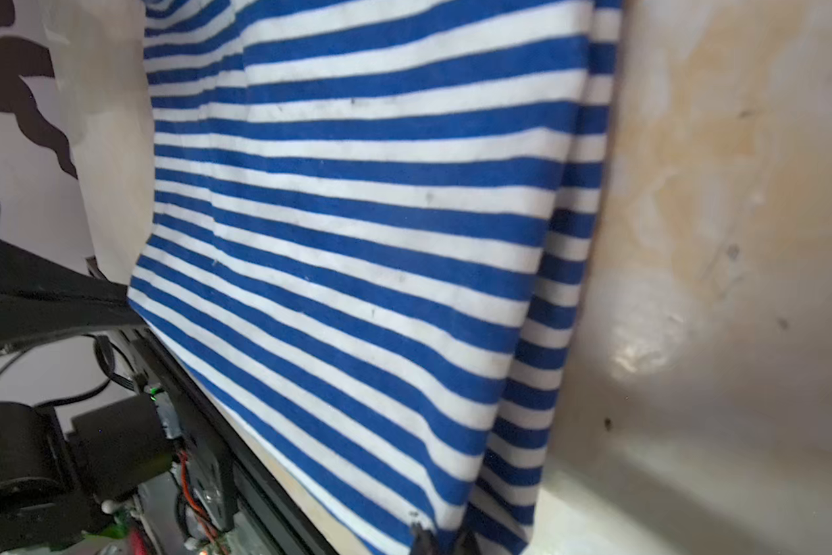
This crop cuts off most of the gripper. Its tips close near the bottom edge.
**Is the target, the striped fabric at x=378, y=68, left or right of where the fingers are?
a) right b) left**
b

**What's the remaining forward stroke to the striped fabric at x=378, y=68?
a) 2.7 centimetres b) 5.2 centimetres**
b

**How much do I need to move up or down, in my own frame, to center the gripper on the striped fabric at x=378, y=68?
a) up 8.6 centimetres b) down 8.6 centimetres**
a

